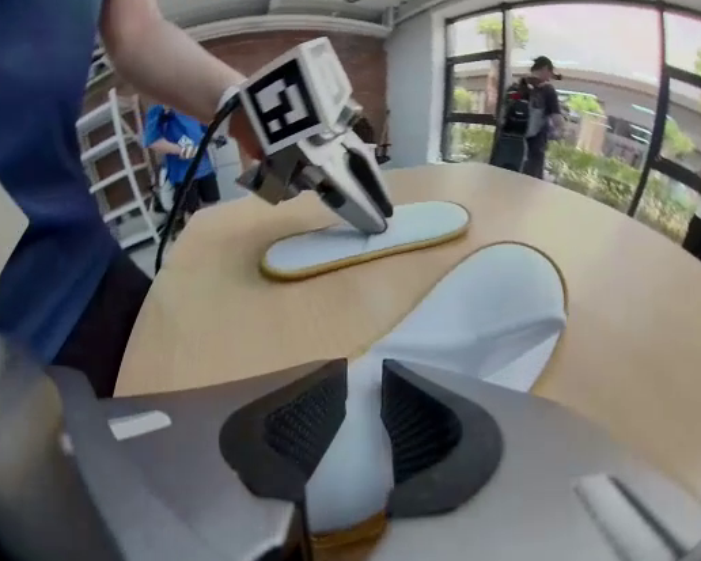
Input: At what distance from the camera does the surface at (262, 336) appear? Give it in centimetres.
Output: ~14.8 centimetres
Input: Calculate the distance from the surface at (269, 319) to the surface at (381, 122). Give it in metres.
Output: ~3.994 metres
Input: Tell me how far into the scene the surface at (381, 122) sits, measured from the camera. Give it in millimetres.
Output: ~2954 millimetres
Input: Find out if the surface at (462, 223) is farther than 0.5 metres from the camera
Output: No
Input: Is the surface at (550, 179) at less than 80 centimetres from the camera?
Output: No
